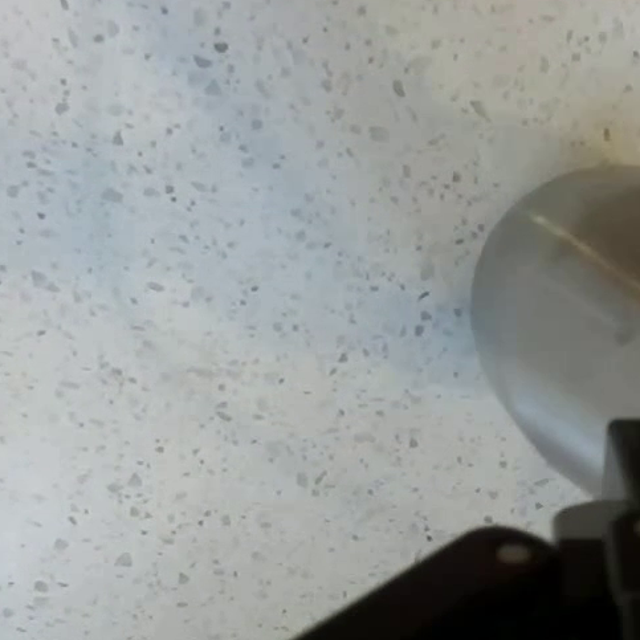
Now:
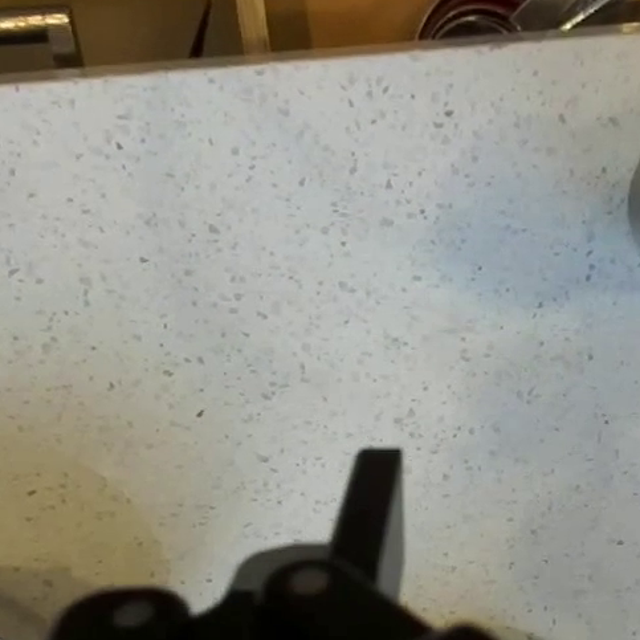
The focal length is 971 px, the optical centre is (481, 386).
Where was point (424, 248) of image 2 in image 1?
[169, 245]
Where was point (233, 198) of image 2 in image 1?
out of view
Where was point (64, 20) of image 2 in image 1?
out of view
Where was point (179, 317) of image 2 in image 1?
out of view
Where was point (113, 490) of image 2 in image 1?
out of view
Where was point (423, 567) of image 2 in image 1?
out of view
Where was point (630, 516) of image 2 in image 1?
out of view
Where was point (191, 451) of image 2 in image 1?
out of view
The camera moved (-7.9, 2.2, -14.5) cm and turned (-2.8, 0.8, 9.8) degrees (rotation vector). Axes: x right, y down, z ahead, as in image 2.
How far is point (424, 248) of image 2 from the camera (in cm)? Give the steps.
Match in image 1: (169, 245)
Lens distortion: small
Without the rotation = (169, 245) rotated by (2.8, -0.8, -9.8) degrees = (128, 253)
Shift in x = 128 - 424 = -296 px
Pixels from centre = 128 - 481 = -353 px
Depth = (focal length * move right - pixels from centre * move ahead) / shift = (971 * (-7.9) - (-353) * (-14.5)) / (-296) = (-7670.9 - 5118.5) / (-296) = -12789.4 / (-296) = 43.2 cm
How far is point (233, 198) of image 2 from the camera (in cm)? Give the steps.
Match in image 1: out of view, so can't triangulate
Depth by eye ≈ 40.2 cm
